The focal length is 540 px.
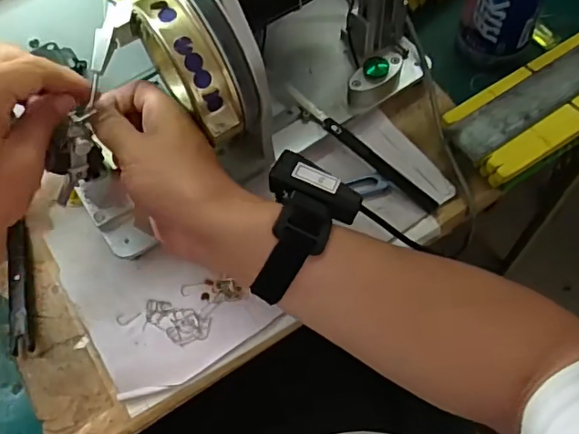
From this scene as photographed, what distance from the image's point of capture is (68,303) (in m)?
0.453

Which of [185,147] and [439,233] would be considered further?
[439,233]

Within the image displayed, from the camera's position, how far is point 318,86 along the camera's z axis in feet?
1.710

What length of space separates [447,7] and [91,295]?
0.466 m

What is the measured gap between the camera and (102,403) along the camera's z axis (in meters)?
0.414

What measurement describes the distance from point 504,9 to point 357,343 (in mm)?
318

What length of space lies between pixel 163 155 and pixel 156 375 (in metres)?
0.181

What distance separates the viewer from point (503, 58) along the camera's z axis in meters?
0.533

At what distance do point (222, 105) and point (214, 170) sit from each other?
4.5 cm

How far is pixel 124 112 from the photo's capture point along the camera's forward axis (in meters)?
0.406

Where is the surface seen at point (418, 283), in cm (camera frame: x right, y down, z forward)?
(9.1, 4.7, 38.2)

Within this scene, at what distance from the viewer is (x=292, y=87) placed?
523 millimetres

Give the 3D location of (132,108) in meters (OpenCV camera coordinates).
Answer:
(-0.118, -0.082, 0.405)

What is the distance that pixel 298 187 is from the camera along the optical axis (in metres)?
0.387

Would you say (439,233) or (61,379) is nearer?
(61,379)

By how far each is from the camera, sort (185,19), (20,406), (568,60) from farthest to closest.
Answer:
(568,60) → (20,406) → (185,19)

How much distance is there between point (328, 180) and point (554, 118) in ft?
0.711

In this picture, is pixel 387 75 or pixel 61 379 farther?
pixel 387 75

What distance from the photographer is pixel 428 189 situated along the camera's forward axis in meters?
0.481

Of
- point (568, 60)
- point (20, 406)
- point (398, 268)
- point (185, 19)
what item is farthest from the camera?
point (568, 60)

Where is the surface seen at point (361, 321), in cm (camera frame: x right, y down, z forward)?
(5.3, 7.7, 39.4)

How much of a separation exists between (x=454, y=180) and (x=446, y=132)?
43mm

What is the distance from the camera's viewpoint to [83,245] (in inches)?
18.93
